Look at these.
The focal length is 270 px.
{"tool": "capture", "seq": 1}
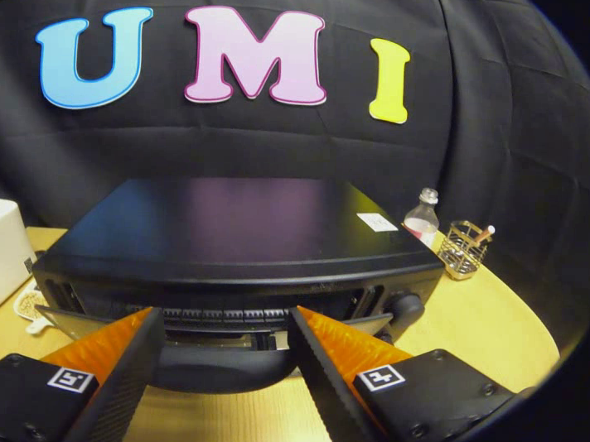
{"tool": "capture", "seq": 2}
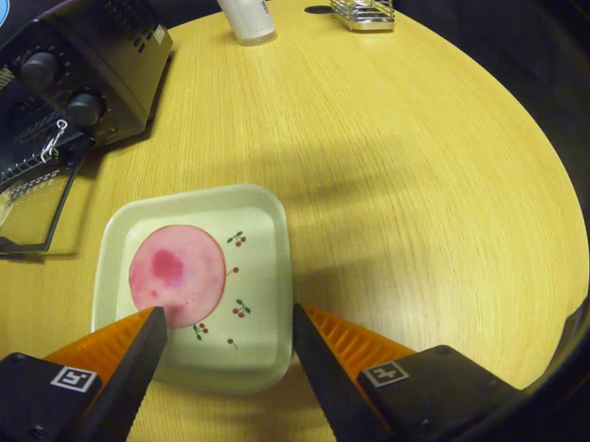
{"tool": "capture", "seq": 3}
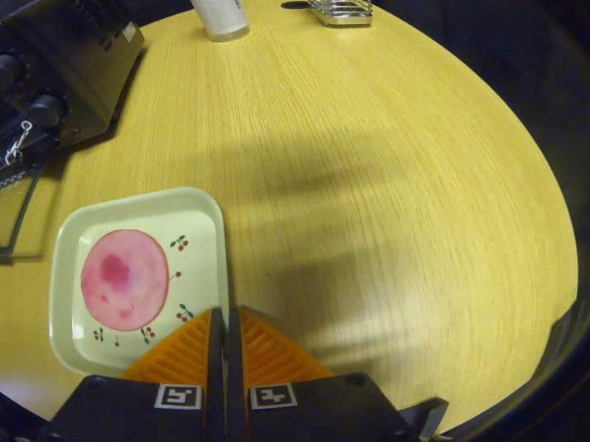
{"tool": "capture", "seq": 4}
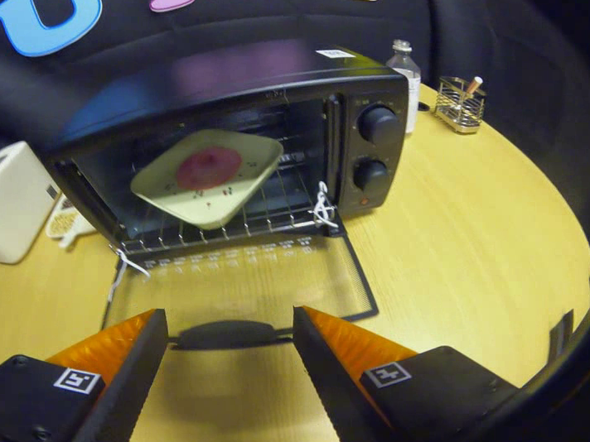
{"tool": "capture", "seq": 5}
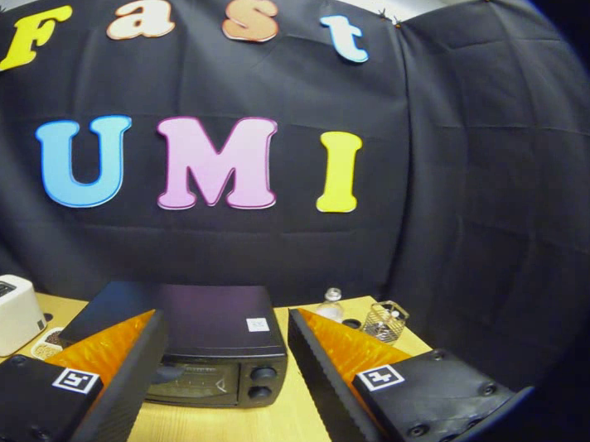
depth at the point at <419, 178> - 1039 millimeters.
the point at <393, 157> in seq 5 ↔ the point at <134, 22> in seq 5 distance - 1148 millimeters.
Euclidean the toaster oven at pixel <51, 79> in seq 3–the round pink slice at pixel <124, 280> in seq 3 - 204 millimeters.
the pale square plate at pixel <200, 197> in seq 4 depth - 229 millimeters.
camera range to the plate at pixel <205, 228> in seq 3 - 177 millimeters.
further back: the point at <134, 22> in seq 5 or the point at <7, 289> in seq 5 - The point at <134, 22> in seq 5.
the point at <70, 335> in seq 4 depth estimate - 210 millimeters.
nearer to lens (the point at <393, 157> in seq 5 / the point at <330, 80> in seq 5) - The point at <330, 80> in seq 5.
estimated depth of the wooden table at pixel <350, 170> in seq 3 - 190 millimeters.
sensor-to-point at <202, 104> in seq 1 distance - 534 millimeters.
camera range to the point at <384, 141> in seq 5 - 1011 millimeters.
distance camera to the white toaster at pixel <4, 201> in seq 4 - 230 millimeters.
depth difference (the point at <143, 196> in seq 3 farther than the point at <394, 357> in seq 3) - 30 millimeters.
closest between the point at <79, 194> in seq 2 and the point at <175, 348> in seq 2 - The point at <175, 348> in seq 2.
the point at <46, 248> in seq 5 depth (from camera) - 606 millimeters.
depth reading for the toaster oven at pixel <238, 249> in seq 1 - 180 millimeters.
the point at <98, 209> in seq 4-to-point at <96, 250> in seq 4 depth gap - 85 millimeters.
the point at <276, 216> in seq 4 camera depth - 280 millimeters.
